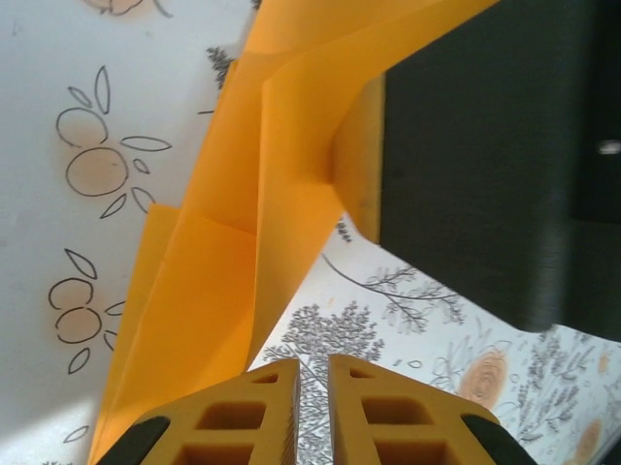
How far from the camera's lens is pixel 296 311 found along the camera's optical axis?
124 millimetres

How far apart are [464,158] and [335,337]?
0.282 feet

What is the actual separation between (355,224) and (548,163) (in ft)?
0.138

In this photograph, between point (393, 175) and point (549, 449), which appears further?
point (549, 449)

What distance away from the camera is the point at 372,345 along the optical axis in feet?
0.476

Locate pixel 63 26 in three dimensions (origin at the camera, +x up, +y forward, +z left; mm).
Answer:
(43, 80, 51)

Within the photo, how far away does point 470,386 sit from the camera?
0.188 m

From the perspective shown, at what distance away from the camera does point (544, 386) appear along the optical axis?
23.4 centimetres

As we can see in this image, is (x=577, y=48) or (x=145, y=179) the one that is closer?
(x=577, y=48)

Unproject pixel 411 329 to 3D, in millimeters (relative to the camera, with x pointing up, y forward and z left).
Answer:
(-40, 156, -43)

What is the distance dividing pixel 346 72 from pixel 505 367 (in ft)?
0.580

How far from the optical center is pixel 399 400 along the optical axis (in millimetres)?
71

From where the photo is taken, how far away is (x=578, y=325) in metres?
0.066

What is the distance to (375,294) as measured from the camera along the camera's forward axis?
0.142 metres

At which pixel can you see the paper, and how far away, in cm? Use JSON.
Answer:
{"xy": [233, 242], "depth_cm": 10.6}

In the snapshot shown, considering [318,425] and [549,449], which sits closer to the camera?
[318,425]

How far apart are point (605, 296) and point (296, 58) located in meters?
0.092

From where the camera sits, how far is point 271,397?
0.070 meters
